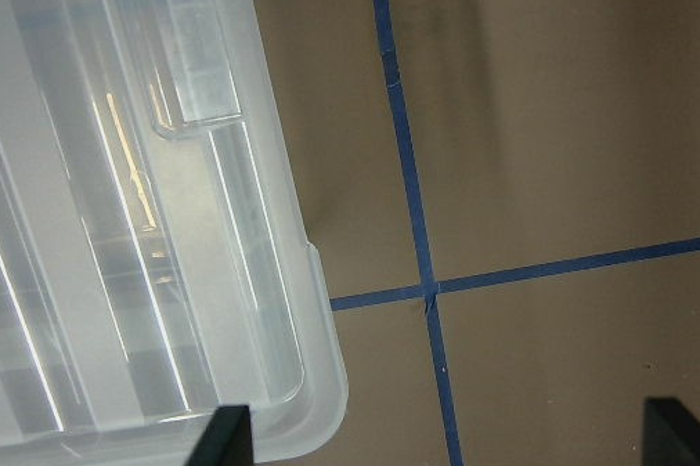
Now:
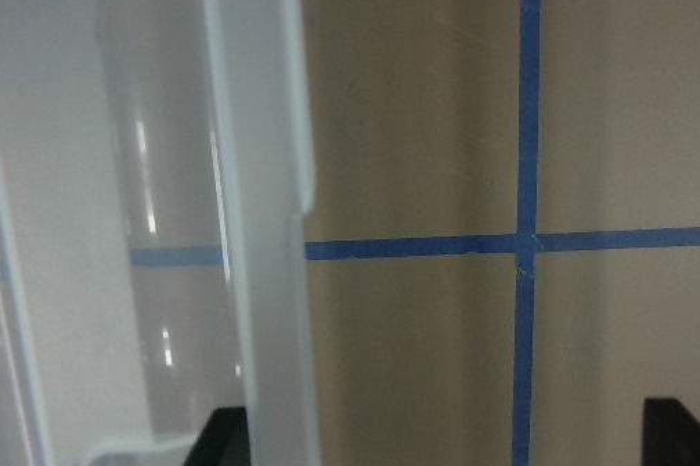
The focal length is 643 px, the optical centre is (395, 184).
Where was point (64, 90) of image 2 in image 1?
out of view
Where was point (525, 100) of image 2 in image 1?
out of view
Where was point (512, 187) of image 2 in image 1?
out of view
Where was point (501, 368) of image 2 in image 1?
out of view
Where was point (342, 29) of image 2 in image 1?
out of view
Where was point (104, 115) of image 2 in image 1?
out of view
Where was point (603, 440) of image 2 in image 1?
out of view
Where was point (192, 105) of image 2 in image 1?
out of view
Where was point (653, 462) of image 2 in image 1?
on the gripper
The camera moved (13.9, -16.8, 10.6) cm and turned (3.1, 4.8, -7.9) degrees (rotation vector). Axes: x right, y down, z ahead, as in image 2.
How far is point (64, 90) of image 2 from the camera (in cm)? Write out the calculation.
Same point in image 1: out of view, so can't triangulate
Estimated depth ≈ 30.1 cm
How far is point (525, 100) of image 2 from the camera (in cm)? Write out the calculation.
Same point in image 1: out of view, so can't triangulate
Estimated depth ≈ 31.7 cm
